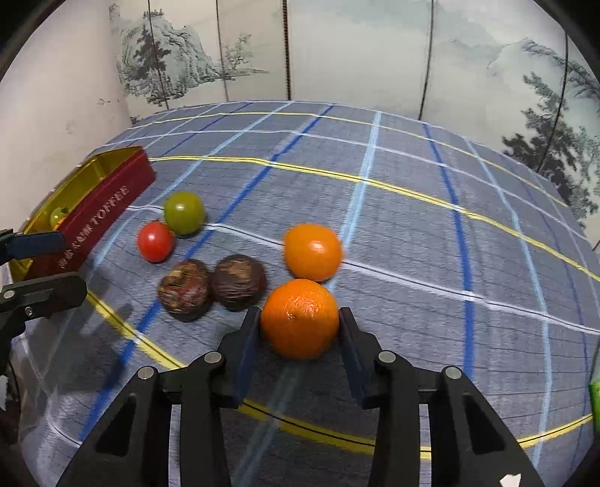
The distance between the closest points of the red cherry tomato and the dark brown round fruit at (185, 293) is 35 mm.
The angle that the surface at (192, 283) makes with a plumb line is 70 deg.
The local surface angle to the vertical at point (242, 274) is 82 deg.
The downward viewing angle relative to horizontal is 48 deg.
